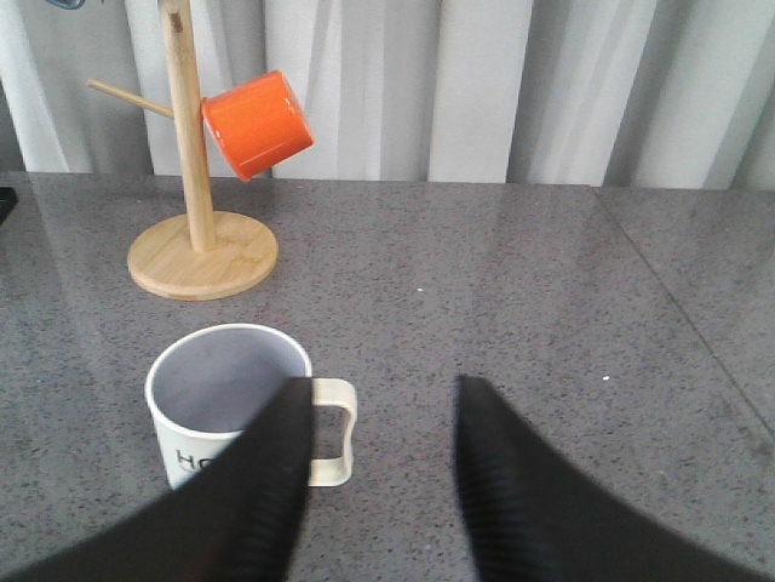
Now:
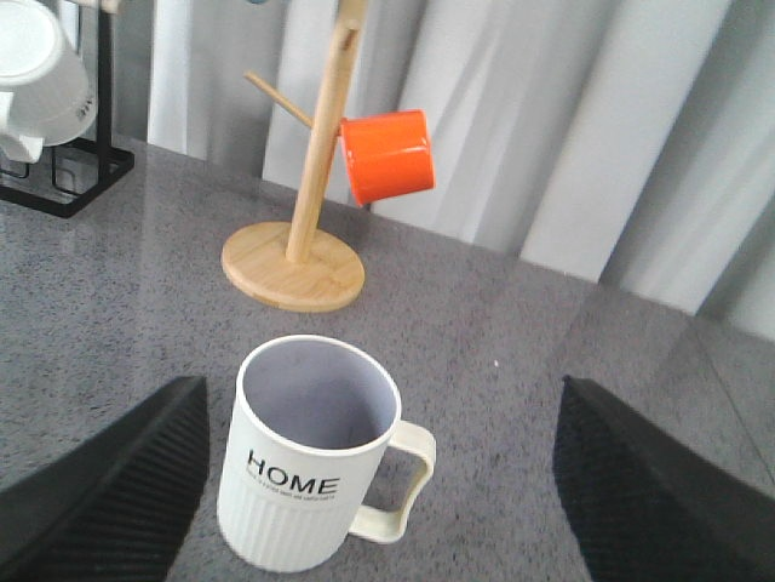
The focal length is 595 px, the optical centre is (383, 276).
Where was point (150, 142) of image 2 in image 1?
[30, 170]
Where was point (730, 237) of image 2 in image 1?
[613, 104]
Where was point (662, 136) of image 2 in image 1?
[522, 26]
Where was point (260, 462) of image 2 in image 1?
[189, 458]
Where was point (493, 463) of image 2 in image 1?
[430, 382]
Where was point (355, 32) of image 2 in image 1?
[177, 14]
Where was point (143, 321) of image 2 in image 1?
[64, 354]
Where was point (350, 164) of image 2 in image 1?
[221, 144]
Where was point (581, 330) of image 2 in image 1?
[496, 233]
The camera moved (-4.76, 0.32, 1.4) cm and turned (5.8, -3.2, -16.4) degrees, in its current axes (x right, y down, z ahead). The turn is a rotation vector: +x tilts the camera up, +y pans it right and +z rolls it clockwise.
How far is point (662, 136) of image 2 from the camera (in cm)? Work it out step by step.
Same point in image 1: (522, 26)
Lens distortion: small
With the camera's turn undone = (522, 26) rotated by (-5.8, 3.2, 16.4) degrees = (608, 142)
Disparity in x = 608 - 662 = -54 px
Pixels from centre = 608 - 383 = 225 px
Depth = (focal length * move right - pixels from centre * move ahead) / disparity = (595 * (-4.76) - 225 * 1.4) / (-54) = (-2832.2 - 315) / (-54) = -3147.2 / (-54) = 58.3 cm
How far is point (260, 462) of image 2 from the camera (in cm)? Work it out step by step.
Same point in image 1: (189, 458)
Lens distortion: small
With the camera's turn undone = (189, 458) rotated by (-5.8, 3.2, 16.4) degrees = (167, 462)
Disparity in x = 167 - 260 = -93 px
Pixels from centre = 167 - 383 = -216 px
Depth = (focal length * move right - pixels from centre * move ahead) / disparity = (595 * (-4.76) - (-216) * 1.4) / (-93) = (-2832.2 - (-302.4)) / (-93) = -2529.8 / (-93) = 27.2 cm
